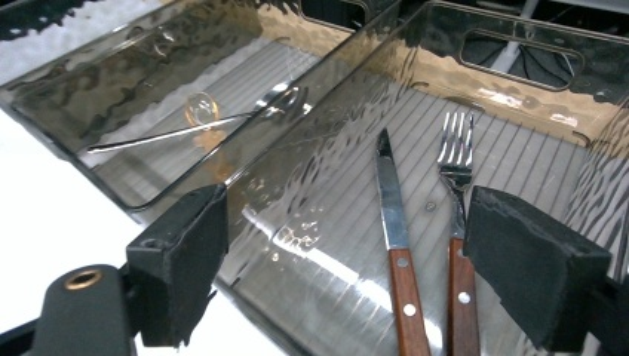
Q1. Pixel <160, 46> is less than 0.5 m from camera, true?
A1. yes

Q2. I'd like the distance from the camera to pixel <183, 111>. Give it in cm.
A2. It's 31.2 cm away.

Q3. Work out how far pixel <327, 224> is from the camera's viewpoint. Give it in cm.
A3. Estimated at 22.0 cm.

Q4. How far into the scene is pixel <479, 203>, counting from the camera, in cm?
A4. It's about 8.8 cm away.

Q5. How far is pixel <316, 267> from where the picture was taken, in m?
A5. That's 0.203 m.

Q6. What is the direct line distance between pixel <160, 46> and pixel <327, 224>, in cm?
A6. Close to 22.9 cm.

